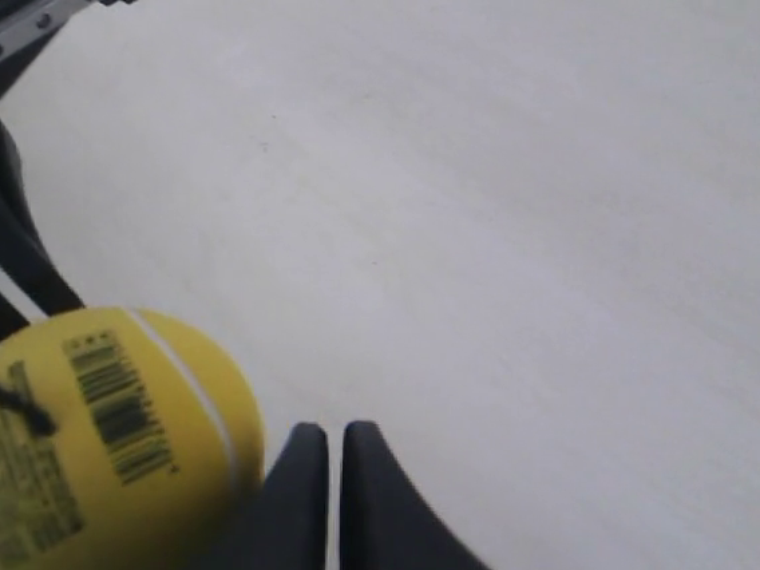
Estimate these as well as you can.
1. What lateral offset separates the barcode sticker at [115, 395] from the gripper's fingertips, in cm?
Left: 3.7 cm.
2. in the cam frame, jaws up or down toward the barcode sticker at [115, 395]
Up.
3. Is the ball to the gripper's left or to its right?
Left.
